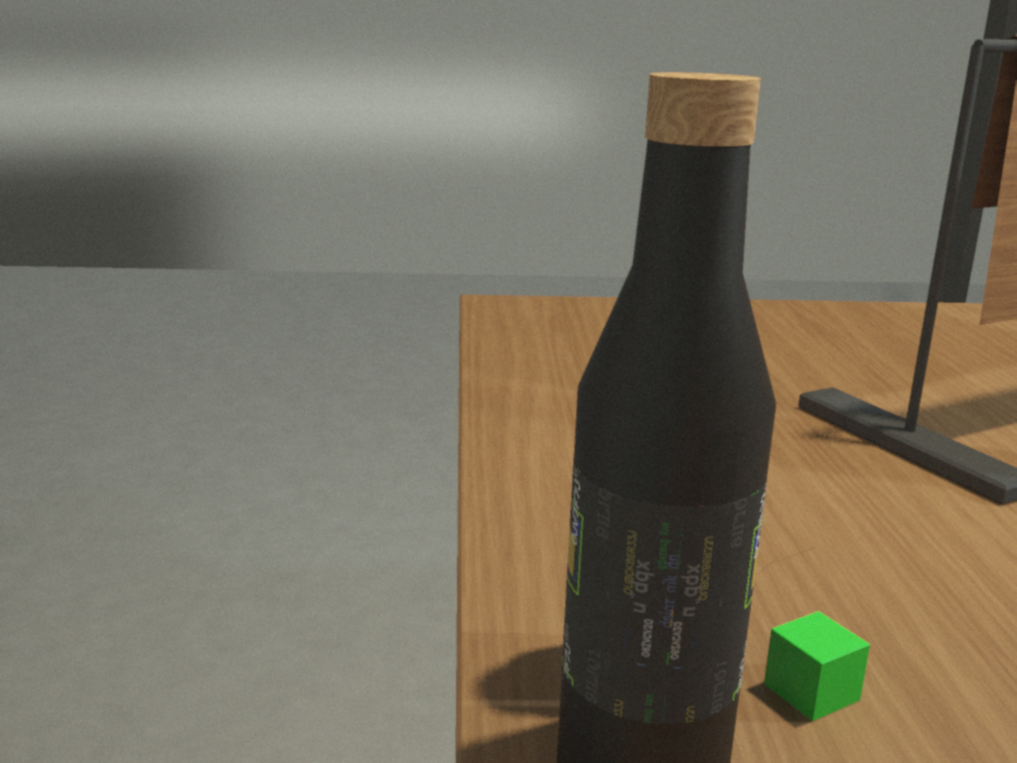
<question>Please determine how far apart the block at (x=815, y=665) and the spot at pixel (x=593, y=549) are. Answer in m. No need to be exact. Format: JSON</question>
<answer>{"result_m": 0.12}</answer>
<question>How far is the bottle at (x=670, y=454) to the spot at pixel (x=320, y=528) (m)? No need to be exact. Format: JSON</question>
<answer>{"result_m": 2.22}</answer>
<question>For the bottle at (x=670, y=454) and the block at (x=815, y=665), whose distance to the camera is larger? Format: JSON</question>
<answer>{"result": "block"}</answer>
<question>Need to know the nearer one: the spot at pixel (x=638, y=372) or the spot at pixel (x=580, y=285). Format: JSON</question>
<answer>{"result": "spot at pixel (x=638, y=372)"}</answer>
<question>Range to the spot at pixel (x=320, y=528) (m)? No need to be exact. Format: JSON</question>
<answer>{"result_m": 2.42}</answer>
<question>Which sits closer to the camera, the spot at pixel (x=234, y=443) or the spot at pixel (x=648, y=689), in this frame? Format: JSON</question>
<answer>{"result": "spot at pixel (x=648, y=689)"}</answer>
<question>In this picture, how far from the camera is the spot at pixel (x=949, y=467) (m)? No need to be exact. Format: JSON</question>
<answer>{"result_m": 0.58}</answer>
